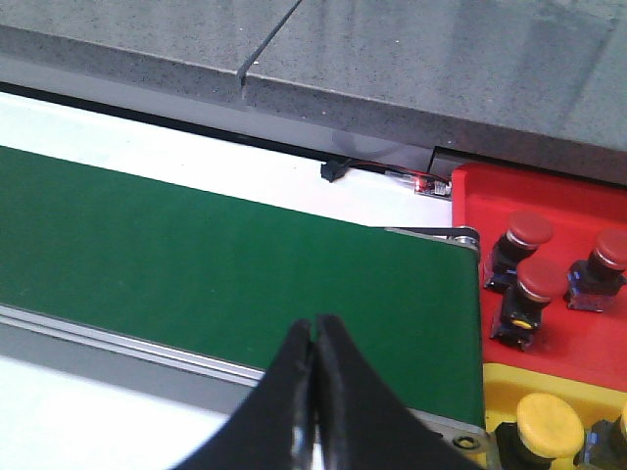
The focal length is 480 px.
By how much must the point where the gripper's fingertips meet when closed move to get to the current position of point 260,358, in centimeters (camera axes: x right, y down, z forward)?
(-3.7, 5.3, 18.8)

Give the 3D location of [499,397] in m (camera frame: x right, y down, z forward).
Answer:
(0.135, 0.128, 0.359)

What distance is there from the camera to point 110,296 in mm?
328

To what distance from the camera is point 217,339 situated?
0.312 m

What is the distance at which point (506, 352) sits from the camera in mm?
396

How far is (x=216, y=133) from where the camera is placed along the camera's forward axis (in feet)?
1.961

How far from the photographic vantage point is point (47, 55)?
0.564 metres

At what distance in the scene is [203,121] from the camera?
1.945 feet

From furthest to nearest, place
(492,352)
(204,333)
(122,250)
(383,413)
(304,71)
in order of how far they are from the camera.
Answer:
1. (304,71)
2. (492,352)
3. (122,250)
4. (204,333)
5. (383,413)

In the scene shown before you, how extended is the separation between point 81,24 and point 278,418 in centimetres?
61.7

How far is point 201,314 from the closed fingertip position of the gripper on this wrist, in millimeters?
223

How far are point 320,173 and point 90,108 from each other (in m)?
0.309

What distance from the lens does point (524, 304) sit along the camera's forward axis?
37.9 centimetres

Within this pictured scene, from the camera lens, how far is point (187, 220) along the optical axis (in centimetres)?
38.7

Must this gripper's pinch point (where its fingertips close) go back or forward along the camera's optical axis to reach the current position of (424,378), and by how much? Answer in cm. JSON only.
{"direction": "forward", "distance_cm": 18.8}

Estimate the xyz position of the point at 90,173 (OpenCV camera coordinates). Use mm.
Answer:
(-196, -44, 417)

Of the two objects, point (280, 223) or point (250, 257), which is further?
point (280, 223)

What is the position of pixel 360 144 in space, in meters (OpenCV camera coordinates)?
(0.051, -0.095, 0.565)

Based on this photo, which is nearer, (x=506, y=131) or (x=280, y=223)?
(x=280, y=223)

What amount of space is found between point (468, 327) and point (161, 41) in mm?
456

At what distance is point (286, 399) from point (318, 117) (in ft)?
1.568

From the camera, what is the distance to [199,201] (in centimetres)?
40.6

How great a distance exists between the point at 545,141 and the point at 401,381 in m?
0.316

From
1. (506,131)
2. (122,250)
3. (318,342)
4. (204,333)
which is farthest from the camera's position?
(506,131)

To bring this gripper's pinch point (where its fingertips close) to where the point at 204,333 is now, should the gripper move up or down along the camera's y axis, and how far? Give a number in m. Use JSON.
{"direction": "down", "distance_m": 0.039}

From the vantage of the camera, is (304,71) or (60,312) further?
(304,71)

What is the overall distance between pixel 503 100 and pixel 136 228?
0.403 meters
